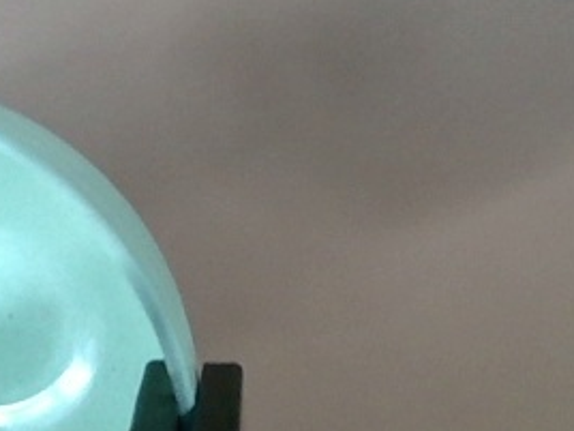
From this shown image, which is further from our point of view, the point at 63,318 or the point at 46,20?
the point at 46,20

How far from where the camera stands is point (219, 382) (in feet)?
0.51

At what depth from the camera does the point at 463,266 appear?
340 mm

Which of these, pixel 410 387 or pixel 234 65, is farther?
pixel 410 387

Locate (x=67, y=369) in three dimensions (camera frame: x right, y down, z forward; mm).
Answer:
(-56, 39, 215)

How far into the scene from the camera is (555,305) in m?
0.35

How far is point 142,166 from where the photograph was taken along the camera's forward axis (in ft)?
1.04

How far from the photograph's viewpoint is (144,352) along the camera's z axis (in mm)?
201

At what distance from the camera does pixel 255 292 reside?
1.126 ft

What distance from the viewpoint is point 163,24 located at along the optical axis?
0.29m

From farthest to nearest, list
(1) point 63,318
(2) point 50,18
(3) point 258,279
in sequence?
(3) point 258,279, (2) point 50,18, (1) point 63,318

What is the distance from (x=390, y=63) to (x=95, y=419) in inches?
6.61

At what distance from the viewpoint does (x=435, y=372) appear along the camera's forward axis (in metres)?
0.36

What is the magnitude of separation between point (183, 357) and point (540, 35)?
212mm

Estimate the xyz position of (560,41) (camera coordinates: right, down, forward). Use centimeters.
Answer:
(10.1, -6.5, 30.7)

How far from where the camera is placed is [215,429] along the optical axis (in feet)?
0.46

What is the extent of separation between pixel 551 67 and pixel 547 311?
104 mm

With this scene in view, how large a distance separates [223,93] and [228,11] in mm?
31

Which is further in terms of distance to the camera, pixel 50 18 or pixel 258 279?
pixel 258 279

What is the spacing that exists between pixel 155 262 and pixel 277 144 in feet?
0.53

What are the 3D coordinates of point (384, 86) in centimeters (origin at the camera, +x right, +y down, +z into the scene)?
(3.7, -4.9, 31.2)

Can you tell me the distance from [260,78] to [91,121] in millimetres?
66

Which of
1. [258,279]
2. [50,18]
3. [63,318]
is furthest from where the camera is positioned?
[258,279]
